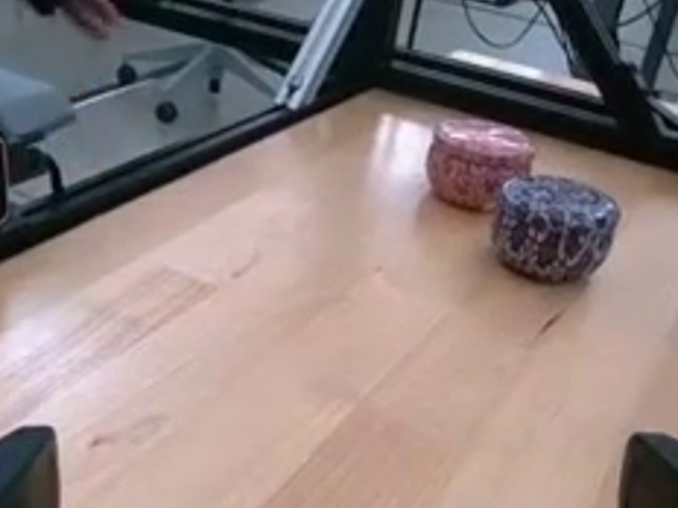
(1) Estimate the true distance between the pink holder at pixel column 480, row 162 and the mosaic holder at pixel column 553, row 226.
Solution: ~8.9 cm
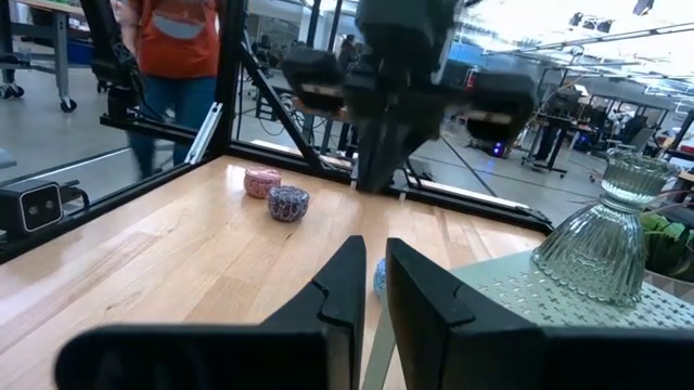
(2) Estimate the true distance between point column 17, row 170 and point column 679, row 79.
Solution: ~639.5 cm
